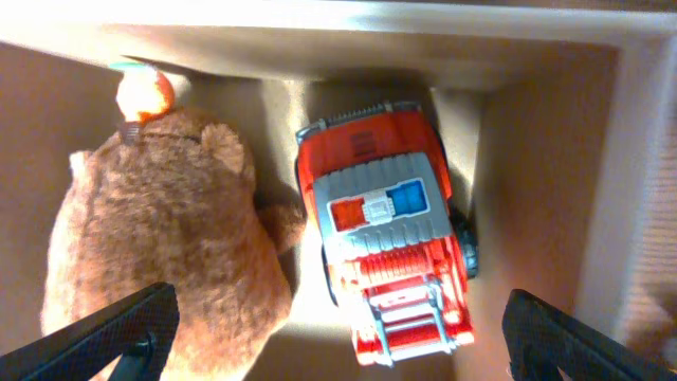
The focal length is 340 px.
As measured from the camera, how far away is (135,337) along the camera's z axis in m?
0.078

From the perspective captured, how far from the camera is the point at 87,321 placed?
70 mm

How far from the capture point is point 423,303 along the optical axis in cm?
11.0

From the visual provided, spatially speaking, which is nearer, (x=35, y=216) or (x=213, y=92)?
(x=35, y=216)

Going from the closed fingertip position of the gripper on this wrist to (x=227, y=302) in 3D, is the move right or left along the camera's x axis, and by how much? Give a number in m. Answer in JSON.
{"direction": "left", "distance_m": 0.038}

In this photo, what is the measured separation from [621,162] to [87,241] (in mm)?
147

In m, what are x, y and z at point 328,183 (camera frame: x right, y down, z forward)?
(-0.002, -0.002, 0.108)

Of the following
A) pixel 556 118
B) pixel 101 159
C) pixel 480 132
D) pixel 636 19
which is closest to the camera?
pixel 636 19

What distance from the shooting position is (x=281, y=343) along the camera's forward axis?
19.2cm

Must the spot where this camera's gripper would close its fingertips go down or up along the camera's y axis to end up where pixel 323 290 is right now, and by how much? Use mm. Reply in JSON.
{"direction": "down", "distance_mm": 20}

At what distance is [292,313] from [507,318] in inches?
4.85

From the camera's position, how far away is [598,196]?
80mm

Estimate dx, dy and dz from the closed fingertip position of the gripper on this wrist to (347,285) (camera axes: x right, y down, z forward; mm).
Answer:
(4, -4, 14)

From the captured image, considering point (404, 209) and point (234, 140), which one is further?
point (234, 140)

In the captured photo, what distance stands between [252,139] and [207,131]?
1.67 inches

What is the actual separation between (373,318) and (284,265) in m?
0.084

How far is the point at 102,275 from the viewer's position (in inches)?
4.19

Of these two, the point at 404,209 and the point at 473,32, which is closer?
the point at 473,32

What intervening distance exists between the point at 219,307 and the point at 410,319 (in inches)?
2.58

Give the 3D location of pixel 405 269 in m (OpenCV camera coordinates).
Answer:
(0.022, 0.025, 0.105)

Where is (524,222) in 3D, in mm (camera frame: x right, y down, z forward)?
(65, 12, 118)

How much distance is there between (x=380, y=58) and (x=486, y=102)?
0.077m

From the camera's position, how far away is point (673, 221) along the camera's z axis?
6.9 centimetres

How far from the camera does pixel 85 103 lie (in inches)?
5.74

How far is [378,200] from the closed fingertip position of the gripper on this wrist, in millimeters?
35

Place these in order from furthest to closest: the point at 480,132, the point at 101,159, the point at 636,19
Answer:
1. the point at 480,132
2. the point at 101,159
3. the point at 636,19

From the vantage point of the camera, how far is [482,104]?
161mm
